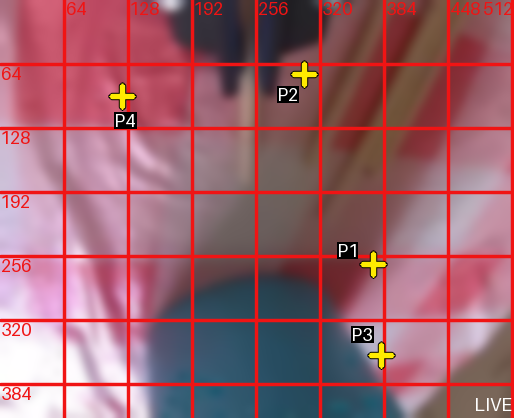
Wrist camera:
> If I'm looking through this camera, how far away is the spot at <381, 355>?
The depth is 28.2 cm.
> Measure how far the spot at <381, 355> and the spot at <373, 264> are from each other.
My estimate is 10.5 cm.
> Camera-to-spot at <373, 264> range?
It's roughly 21.3 cm from the lens.
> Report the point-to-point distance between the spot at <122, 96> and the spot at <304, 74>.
About 5.8 cm.
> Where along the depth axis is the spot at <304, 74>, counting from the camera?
I'd say 13.6 cm.
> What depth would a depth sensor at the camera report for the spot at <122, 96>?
12.2 cm from the camera.
